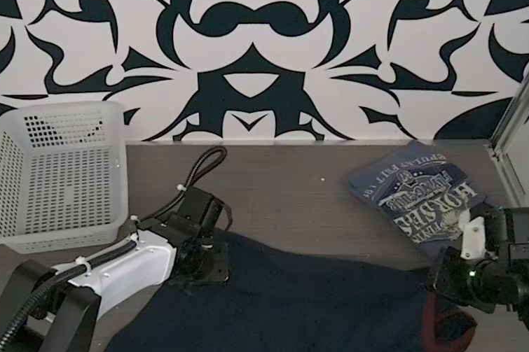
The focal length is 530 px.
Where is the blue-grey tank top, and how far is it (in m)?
(420, 187), 1.102 m
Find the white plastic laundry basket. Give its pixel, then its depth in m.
(57, 172), 1.170 m
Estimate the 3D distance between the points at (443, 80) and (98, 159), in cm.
77.9
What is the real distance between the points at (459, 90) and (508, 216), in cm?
63.9
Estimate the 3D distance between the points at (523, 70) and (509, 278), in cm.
72.4
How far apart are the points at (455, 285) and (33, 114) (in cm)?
91.1
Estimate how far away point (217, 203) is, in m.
0.795
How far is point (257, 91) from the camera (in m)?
1.169
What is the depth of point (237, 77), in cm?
113.6
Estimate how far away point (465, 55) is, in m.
1.107
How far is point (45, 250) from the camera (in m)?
1.010
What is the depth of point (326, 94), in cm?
118.5
